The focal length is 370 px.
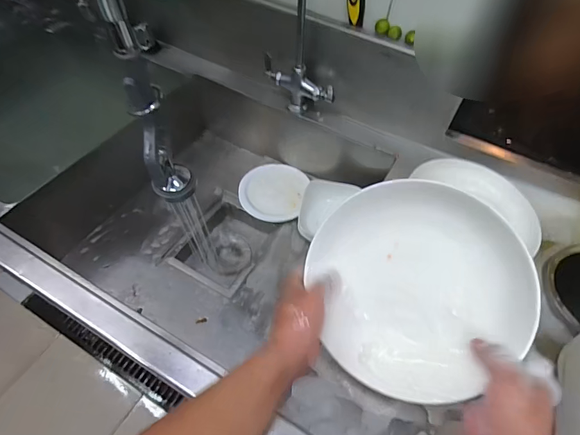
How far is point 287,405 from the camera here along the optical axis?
0.512 metres

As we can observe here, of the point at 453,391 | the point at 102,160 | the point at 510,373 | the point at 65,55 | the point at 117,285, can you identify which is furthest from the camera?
the point at 65,55

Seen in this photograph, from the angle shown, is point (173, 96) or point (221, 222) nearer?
point (221, 222)

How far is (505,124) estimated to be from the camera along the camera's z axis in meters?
1.336

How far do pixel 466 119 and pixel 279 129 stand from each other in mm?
452

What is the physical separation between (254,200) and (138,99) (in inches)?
21.15

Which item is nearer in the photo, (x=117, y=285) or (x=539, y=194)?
(x=539, y=194)

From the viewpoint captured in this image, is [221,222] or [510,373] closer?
[510,373]

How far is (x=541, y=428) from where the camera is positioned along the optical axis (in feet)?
1.150

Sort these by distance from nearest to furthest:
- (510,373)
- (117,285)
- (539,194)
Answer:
(510,373) → (539,194) → (117,285)

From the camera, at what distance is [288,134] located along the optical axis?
3.255ft

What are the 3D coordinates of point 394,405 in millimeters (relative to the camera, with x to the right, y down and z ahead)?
(146, 264, 525)

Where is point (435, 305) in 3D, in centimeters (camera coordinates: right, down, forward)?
(17.8, 10.8, 45.8)

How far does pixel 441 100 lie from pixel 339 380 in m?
0.585

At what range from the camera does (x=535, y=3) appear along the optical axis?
115.9cm

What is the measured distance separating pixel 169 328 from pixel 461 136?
740 mm

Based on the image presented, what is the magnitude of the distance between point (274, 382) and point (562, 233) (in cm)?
62.8

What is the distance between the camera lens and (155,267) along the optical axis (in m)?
0.849

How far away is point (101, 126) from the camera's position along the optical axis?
1.565 m

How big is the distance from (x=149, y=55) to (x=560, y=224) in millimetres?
1036

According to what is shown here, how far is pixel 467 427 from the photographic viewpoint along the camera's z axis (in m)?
0.398

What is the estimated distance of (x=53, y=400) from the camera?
1.516 metres

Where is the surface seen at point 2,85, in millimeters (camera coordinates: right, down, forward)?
(-872, -402, 1138)
